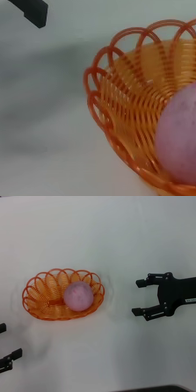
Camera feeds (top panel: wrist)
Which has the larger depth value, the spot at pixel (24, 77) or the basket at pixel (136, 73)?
the spot at pixel (24, 77)
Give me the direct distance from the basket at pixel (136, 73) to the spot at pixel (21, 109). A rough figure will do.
9 cm
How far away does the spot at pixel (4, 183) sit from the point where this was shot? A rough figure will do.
33 cm
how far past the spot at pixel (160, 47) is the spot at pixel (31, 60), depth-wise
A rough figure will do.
8 cm
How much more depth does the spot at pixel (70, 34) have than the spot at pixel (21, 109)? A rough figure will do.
9 cm
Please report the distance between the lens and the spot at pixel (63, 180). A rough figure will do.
33 cm
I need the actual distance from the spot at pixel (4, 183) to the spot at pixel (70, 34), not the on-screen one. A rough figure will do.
19 cm
